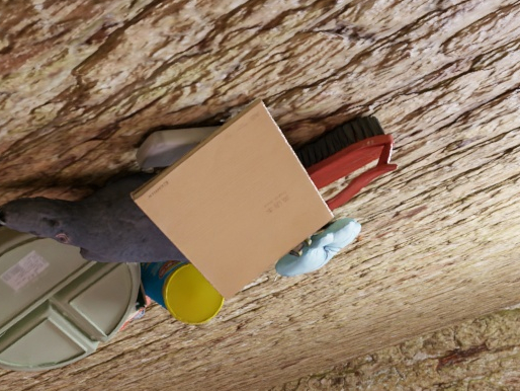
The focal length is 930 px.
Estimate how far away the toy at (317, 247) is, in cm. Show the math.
Edge pixels: (281, 276), (358, 222)
Actual span ≈ 13.9 cm
Apparent span = √((358 − 281)² + (276 − 222)²) = 94 px
Depth = focal length × actual span / apparent span = 930 × 13.9 / 94 = 137.5 cm
